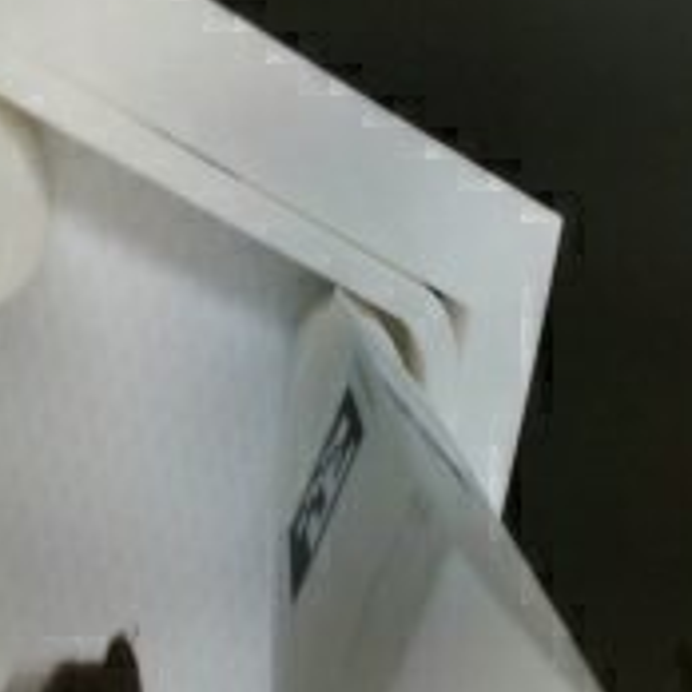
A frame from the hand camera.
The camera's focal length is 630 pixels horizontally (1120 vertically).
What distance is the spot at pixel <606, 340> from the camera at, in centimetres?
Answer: about 20.3cm
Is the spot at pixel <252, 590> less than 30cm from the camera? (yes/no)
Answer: yes
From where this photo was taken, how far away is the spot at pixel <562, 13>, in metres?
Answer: about 0.191m
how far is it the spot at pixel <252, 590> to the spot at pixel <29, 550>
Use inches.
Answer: about 2.6in
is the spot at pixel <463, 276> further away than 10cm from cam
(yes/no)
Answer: yes
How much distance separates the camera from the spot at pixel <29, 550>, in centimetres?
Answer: about 19.2cm
